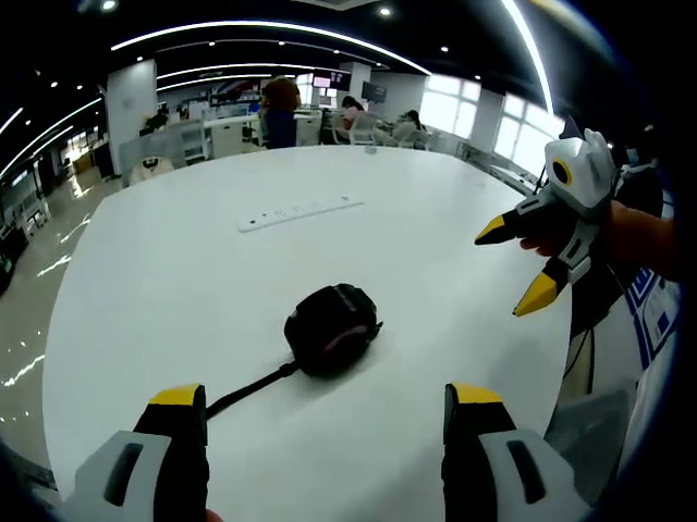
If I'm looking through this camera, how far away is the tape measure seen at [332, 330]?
0.182 meters.
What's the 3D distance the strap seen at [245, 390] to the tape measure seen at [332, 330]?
0.113 meters.
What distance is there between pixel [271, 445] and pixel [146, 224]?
0.507 meters.
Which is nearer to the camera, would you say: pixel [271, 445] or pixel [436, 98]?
Pixel [271, 445].
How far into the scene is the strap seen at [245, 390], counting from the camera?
0.198 meters.
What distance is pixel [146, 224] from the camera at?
0.388 meters.
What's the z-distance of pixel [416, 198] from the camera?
0.611 meters.
